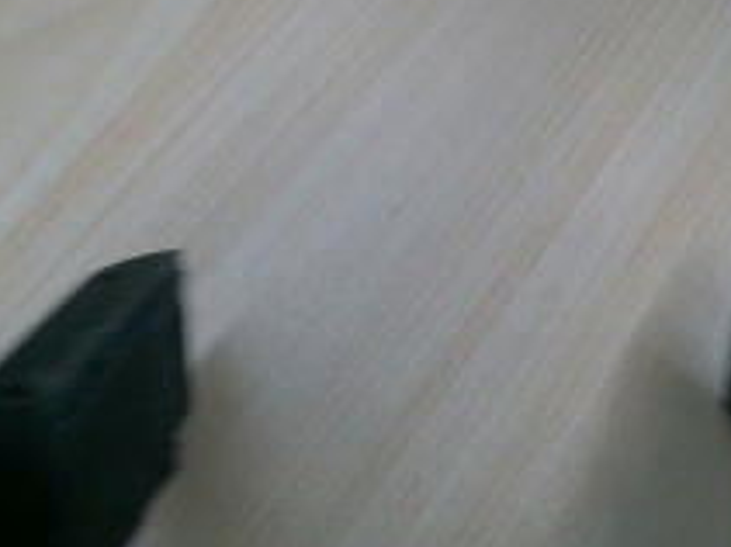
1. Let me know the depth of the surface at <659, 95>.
Looks like 5.0 in.
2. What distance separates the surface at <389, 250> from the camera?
Depth: 4.6 in.
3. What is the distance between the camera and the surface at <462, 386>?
It's roughly 4.2 in from the lens.
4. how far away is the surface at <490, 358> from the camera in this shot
Roughly 4.3 in.
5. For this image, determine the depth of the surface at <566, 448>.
Approximately 4.1 in.
